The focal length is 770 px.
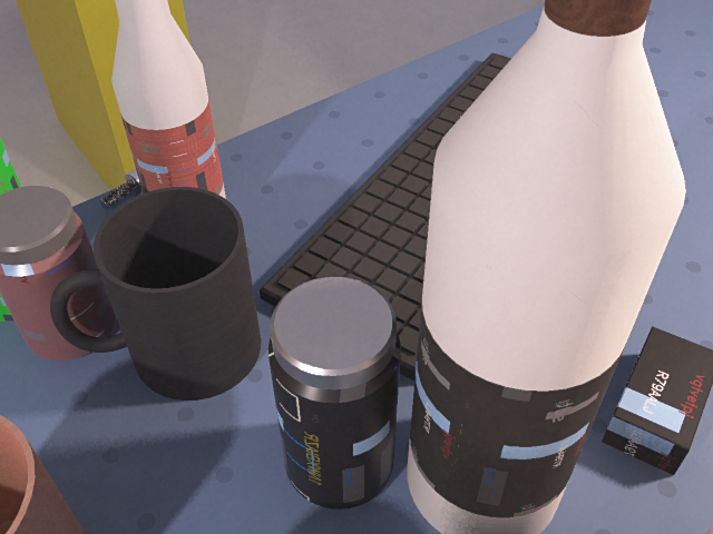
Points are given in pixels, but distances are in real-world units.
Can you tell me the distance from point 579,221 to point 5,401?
397mm

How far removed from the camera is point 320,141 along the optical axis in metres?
0.669

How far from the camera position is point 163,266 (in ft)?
1.673

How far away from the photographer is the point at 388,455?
42.0cm

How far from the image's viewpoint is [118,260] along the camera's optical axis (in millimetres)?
470

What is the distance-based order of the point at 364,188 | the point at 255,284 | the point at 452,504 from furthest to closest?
1. the point at 364,188
2. the point at 255,284
3. the point at 452,504

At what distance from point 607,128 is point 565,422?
0.143 m

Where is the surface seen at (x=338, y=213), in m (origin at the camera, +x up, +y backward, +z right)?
(0.041, -0.587, -0.014)

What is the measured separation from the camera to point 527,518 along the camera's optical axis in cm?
40.1

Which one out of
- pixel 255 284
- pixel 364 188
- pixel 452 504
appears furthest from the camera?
pixel 364 188

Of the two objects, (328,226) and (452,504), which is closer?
(452,504)

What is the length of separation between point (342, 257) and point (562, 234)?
309 mm

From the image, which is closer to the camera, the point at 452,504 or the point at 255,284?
the point at 452,504

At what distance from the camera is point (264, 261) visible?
57.2 centimetres

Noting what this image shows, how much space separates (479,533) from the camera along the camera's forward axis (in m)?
0.411

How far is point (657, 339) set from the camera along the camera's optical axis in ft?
1.588

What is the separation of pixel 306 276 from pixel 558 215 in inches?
12.07

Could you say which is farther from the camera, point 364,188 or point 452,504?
point 364,188

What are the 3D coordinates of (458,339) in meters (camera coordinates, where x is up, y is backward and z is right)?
(-0.029, -0.309, 0.041)

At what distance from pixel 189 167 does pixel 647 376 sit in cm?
32.2

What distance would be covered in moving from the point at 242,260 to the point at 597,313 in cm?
22.5

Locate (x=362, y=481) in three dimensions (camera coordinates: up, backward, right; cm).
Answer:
(-11.6, -41.5, 0.3)

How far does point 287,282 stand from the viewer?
1.756 ft
